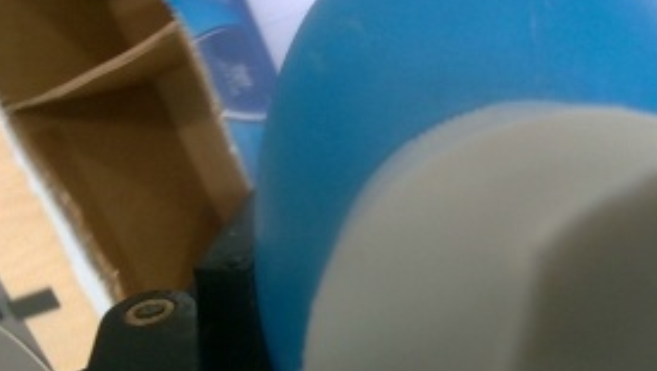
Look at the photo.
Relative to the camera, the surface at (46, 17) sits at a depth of 32.6 centimetres.
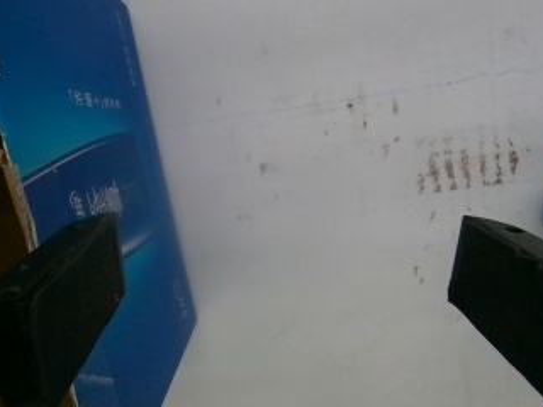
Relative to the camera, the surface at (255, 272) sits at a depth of 29.6 centimetres.
